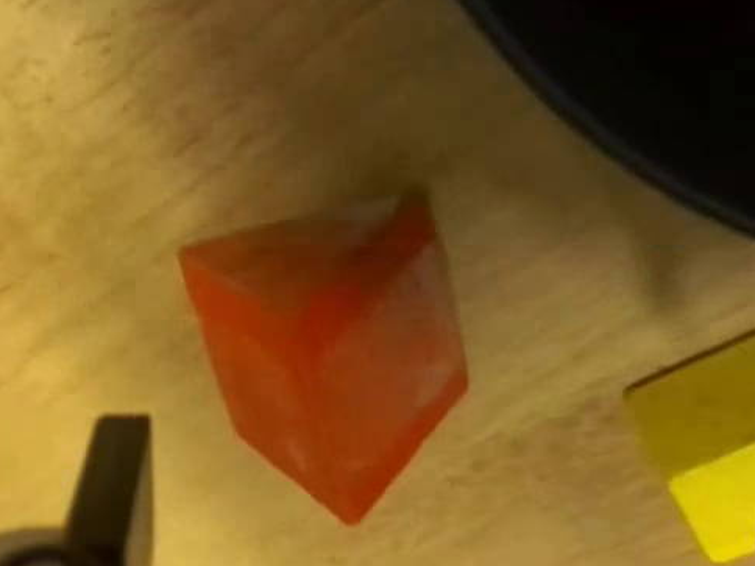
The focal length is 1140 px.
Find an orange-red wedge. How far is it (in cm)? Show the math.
Location: (336, 365)
Edge pixels: (301, 217), (373, 503)
Size in pixels = sqrt((373 - 301)**2 + (503 - 217)**2) = 295 px
Actual size ~ 5.0 cm
Depth = focal length * actual size / size in pixels = 1140 * 5.0 / 295 = 19.3 cm
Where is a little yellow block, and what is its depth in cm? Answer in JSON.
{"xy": [713, 435], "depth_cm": 20.0}
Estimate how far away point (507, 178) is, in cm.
19.7
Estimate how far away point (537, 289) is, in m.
0.206
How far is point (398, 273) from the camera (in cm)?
19.0
